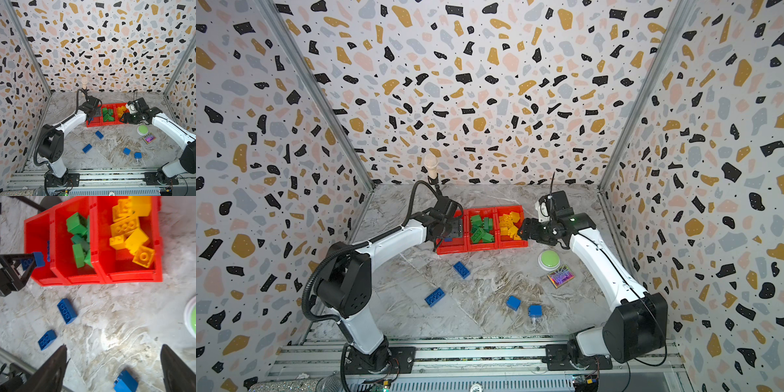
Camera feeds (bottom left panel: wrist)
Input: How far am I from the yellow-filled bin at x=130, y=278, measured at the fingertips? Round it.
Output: The fingertips are 0.17 m from the yellow-filled bin at x=130, y=278.
